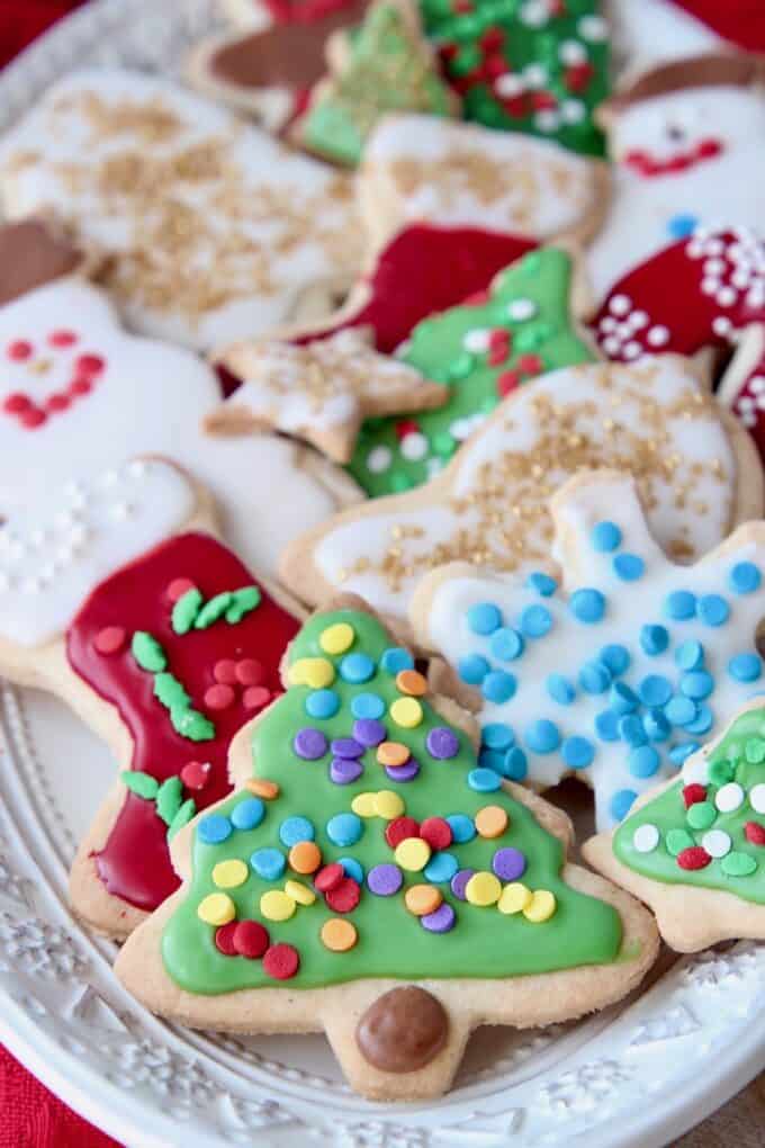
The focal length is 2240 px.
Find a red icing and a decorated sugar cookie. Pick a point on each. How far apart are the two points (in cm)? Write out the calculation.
Red icing: at (142, 709), depth ≈ 37.9 cm
Decorated sugar cookie: at (377, 882), depth ≈ 35.1 cm
Offset across the image ≈ 4.7 cm
Depth offset = 37.9 - 35.1 = 2.8 cm
Total distance = √(offset across the image² + depth offset²) = √(4.7² + 2.8²) = 5.5 cm
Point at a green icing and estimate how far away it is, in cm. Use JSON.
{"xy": [375, 913], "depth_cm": 35.0}
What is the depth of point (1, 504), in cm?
41.2
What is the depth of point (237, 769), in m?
0.365
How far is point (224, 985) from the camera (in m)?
0.345
